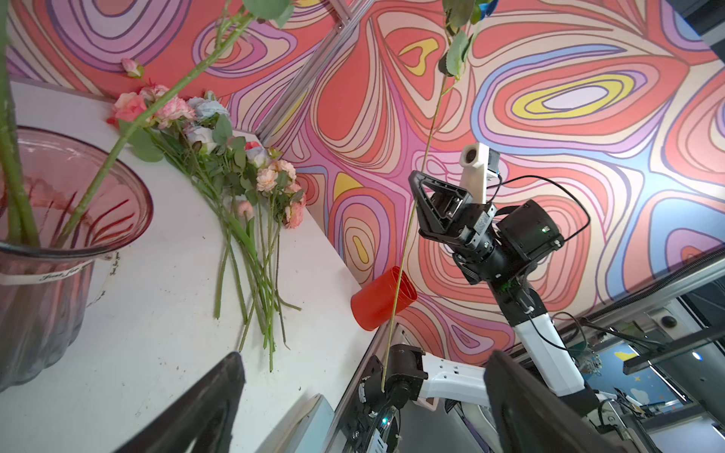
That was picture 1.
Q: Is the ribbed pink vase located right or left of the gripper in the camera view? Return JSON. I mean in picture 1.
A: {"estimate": "left"}
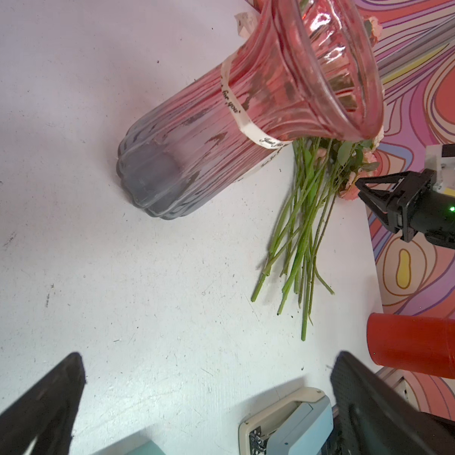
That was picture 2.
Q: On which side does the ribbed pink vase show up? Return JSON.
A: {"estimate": "right"}
